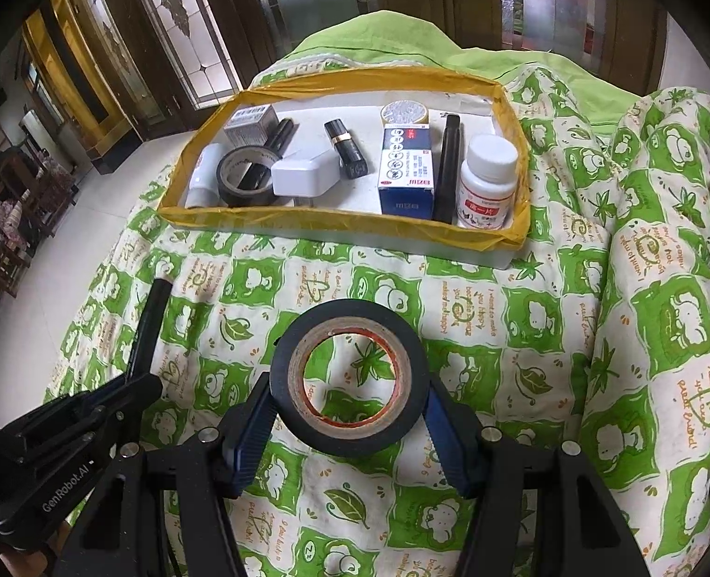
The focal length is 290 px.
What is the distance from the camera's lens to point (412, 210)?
0.18m

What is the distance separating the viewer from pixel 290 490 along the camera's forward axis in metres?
0.12

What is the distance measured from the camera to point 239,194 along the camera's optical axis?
7.74 inches

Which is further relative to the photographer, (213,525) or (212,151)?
(212,151)

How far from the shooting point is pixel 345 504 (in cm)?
11.4

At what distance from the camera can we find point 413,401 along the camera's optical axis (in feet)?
0.33

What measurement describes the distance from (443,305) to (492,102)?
0.21 meters

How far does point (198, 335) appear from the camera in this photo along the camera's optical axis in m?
0.18

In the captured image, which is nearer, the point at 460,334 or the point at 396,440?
the point at 396,440

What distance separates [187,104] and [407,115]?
195.3 cm

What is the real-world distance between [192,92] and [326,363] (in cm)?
196.9

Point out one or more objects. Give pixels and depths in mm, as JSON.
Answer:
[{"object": "black pen-like stick", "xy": [277, 138], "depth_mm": 249}, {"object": "upright white pill bottle", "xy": [489, 184], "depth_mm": 143}, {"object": "white charger block", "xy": [305, 175], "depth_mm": 181}, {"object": "grey carton", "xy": [251, 124], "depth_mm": 238}, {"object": "green-and-white patterned quilt", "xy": [514, 371], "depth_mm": 134}, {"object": "tray", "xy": [351, 219], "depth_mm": 161}]

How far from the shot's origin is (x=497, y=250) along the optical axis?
0.15 meters

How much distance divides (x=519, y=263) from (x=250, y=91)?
1.099 feet

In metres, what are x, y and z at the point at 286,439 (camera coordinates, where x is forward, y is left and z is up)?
(0.137, 0.037, -0.082)

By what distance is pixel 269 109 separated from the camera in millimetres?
246

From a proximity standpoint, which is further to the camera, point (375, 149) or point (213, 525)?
point (375, 149)

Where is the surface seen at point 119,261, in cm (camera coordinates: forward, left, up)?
(19.9, 21.8, 2.8)
